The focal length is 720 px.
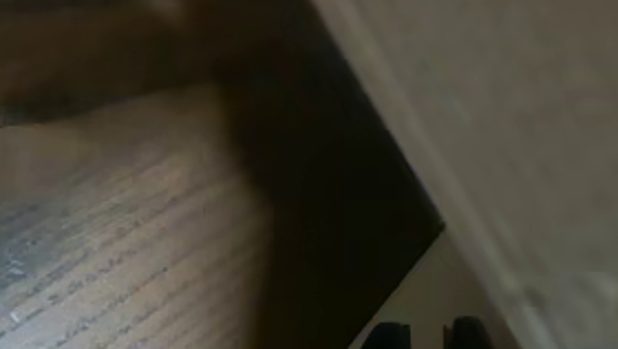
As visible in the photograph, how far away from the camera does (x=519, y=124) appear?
8.2cm

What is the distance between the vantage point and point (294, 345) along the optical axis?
0.168m

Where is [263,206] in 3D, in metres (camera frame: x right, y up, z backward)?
(-0.008, -0.006, -0.149)

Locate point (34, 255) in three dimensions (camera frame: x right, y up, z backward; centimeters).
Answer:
(-3.7, -1.1, -10.8)

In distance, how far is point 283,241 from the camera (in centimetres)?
15.7

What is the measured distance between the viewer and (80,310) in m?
0.117

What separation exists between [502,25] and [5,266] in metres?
0.073

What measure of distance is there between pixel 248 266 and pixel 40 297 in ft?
0.151

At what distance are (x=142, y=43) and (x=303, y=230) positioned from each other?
0.063 m

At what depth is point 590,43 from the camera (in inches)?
2.89

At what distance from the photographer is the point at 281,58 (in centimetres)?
14.4

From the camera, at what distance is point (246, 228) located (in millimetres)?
145

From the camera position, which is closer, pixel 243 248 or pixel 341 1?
pixel 341 1

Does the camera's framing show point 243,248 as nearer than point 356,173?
Yes

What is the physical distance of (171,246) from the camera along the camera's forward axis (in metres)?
0.130

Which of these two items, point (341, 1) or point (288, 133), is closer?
point (341, 1)

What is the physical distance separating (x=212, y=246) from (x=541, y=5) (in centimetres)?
8.3

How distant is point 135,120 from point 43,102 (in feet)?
0.055

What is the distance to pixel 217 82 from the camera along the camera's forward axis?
13.1 centimetres

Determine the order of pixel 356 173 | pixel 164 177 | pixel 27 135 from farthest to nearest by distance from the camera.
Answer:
pixel 356 173 > pixel 164 177 > pixel 27 135

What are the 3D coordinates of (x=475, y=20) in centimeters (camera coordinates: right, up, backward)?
(1.9, 1.7, -7.9)

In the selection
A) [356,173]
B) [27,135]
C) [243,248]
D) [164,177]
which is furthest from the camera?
[356,173]
